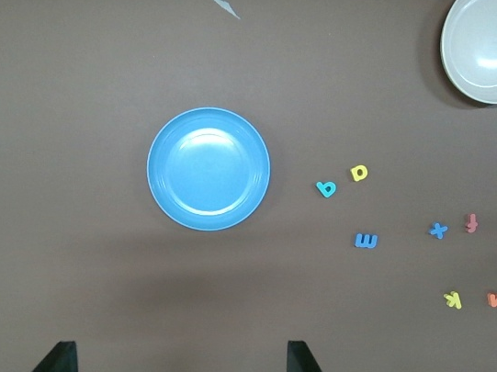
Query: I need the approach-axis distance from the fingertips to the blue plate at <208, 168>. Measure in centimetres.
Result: It's 43.6 centimetres.
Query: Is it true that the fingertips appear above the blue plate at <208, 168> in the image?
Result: No.
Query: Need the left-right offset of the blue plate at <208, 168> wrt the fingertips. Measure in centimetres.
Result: 1.3 centimetres right, more or less.
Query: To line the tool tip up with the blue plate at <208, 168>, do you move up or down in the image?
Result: Up, toward the blue plate at <208, 168>.
